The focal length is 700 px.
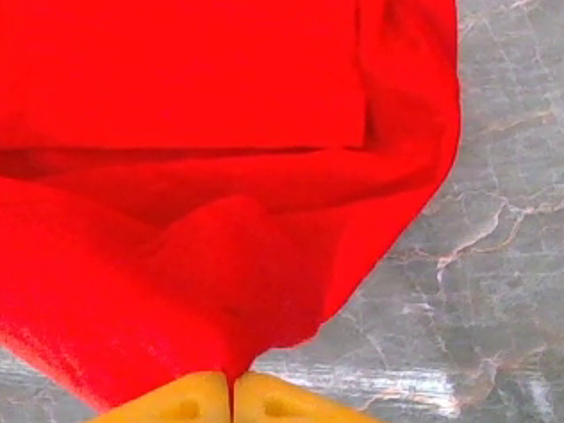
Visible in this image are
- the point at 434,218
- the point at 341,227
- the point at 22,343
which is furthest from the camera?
the point at 434,218

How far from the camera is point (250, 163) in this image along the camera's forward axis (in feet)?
0.991

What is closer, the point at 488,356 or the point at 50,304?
the point at 50,304

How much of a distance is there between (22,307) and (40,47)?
0.406ft

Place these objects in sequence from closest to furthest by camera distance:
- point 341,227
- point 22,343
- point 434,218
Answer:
point 22,343 < point 341,227 < point 434,218

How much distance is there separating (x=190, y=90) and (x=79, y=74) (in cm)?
5.2

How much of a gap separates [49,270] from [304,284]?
0.318ft

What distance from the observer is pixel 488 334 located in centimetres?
32.0

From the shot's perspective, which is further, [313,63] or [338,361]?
[338,361]

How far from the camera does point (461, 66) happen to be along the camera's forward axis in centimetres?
30.2

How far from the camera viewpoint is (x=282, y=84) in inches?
11.67

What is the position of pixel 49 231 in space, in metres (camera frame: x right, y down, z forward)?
(-0.092, 0.008, 0.271)

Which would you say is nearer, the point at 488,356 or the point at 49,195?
the point at 49,195

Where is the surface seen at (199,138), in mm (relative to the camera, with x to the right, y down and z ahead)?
(-37, -32, 304)

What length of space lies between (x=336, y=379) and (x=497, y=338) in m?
0.074

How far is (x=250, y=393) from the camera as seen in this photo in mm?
88

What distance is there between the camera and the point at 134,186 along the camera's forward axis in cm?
30.8

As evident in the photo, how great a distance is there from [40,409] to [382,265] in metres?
0.186

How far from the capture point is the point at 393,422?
1.088 ft

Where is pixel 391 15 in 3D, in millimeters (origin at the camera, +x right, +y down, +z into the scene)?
(46, -82, 288)

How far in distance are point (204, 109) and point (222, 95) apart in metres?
0.010

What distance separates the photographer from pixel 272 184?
30.0cm

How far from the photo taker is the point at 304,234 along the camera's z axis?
0.287 m
